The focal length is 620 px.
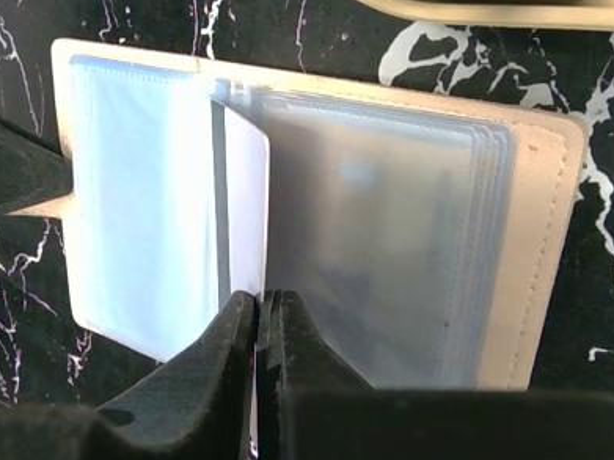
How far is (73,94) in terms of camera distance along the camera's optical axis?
193mm

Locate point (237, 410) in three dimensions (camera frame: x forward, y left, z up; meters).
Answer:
(0.107, 0.012, -0.031)

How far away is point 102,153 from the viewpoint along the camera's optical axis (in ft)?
0.63

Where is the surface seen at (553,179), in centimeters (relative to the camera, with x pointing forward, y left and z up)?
(13.4, -5.3, 1.1)

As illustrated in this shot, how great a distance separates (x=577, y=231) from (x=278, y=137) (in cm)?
7.6

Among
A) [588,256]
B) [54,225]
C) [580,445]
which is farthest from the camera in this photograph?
[54,225]

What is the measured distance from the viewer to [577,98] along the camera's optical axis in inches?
5.01

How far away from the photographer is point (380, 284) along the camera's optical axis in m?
0.16

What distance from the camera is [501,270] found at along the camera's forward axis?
0.481ft

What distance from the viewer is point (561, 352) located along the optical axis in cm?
14.6

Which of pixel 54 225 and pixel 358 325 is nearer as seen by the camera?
pixel 358 325

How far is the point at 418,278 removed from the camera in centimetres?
15.8

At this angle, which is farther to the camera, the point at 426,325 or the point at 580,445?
the point at 426,325

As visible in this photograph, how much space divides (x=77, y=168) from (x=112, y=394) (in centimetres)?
9.3

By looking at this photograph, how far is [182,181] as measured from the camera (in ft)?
0.59

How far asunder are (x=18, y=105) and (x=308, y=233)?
121 millimetres

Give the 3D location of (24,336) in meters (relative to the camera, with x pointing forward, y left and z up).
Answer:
(0.260, 0.121, -0.045)

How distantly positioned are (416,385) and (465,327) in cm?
2.4

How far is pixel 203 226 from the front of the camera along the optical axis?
181 millimetres

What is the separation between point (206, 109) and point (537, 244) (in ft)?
0.30

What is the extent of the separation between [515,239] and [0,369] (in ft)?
0.79

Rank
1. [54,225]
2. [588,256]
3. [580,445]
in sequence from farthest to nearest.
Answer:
[54,225] > [588,256] > [580,445]

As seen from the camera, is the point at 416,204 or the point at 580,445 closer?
the point at 580,445
